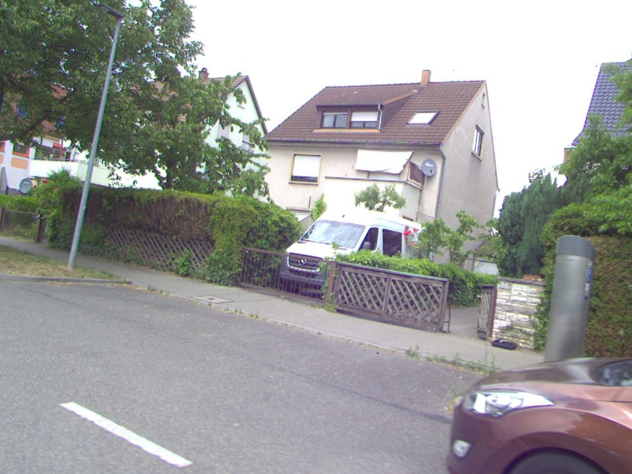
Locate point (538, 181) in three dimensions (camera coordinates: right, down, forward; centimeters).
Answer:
(520, -125, 1169)

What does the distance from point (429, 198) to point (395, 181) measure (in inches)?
88.7

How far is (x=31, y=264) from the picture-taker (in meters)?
12.8

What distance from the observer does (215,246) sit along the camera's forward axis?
13.9 metres

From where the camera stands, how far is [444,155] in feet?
78.6

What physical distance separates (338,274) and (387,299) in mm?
1367

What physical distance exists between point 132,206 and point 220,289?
4.97 m

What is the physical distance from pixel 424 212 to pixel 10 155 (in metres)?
33.0

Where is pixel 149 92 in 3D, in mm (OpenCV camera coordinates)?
(-4696, -3953, 15462)

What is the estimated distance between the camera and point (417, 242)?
16344 mm

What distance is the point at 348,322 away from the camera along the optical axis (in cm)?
1021

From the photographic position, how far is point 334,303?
11.5 m

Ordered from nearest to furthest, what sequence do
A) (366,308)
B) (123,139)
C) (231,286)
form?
1. (366,308)
2. (231,286)
3. (123,139)

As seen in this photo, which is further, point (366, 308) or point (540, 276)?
point (366, 308)

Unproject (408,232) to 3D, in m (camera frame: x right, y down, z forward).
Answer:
(2.93, -0.14, 16.22)

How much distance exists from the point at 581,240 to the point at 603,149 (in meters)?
1.96

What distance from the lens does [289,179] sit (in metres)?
28.8

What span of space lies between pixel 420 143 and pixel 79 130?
14888 millimetres

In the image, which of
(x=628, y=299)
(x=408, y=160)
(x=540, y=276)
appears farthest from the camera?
(x=408, y=160)

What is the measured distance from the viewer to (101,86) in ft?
44.8

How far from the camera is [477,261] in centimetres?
2483

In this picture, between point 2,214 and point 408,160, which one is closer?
point 2,214
